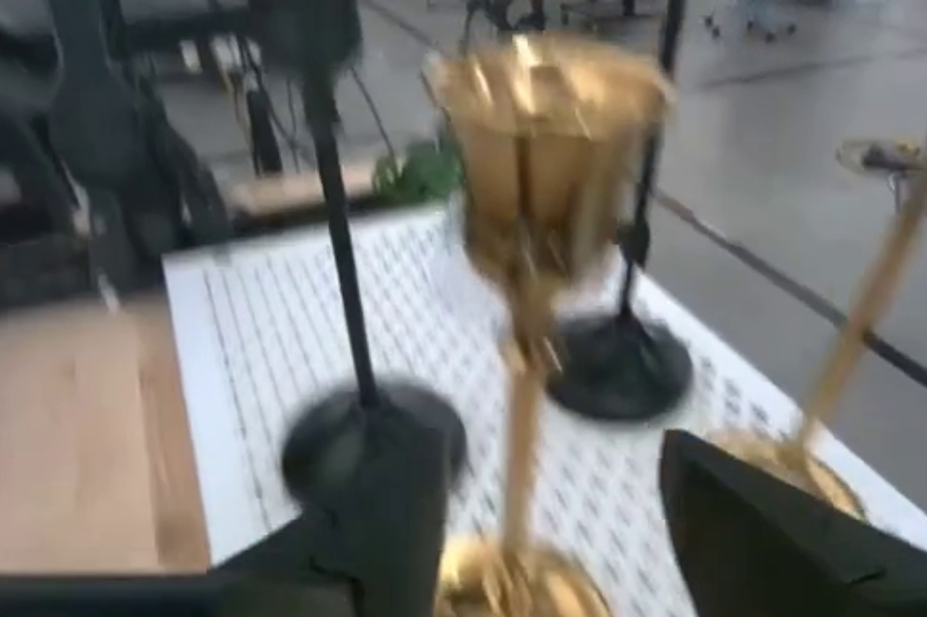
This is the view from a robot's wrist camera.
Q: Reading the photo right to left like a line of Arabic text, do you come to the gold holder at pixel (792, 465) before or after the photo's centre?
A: before
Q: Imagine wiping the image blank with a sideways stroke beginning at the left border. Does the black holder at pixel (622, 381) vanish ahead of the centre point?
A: no
